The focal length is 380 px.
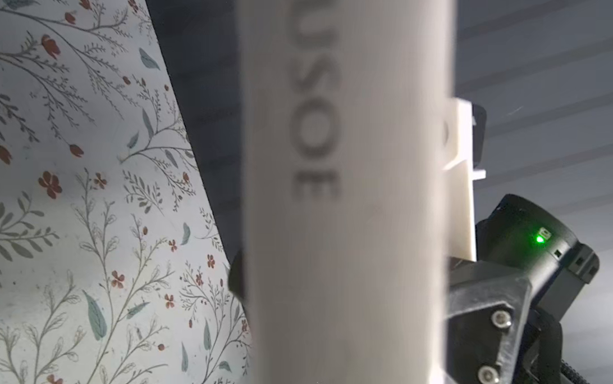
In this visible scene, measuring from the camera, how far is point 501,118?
469 millimetres

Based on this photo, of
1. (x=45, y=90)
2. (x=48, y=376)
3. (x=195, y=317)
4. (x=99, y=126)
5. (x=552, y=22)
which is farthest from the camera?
(x=552, y=22)

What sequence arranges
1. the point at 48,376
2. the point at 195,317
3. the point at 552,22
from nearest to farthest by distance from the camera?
the point at 48,376, the point at 195,317, the point at 552,22

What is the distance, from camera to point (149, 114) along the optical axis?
0.422 meters

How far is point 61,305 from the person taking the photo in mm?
263

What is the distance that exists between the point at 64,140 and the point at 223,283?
0.228 meters

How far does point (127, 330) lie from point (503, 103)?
0.470 m

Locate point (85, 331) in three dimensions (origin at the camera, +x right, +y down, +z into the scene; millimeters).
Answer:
(-154, 93, 273)

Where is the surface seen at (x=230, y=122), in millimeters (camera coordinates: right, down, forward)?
(-98, -83, 539)

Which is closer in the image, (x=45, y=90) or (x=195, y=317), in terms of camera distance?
(x=45, y=90)

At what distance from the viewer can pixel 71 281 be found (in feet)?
0.904

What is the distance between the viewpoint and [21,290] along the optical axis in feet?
0.794

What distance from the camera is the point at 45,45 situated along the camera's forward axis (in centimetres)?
31.9

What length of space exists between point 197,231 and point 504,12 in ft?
1.424

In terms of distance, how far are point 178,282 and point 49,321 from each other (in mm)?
141

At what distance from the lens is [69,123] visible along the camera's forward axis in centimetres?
31.9

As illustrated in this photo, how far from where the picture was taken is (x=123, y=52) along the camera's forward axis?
41.4 cm

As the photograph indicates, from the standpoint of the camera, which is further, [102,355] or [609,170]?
[609,170]

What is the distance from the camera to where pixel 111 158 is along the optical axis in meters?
0.351

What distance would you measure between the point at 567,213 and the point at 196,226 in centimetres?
46.9

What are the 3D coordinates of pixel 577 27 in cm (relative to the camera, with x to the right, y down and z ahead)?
(32.4, -18.1, 44.5)

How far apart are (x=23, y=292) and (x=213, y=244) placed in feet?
0.786

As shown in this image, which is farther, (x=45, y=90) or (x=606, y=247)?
(x=606, y=247)
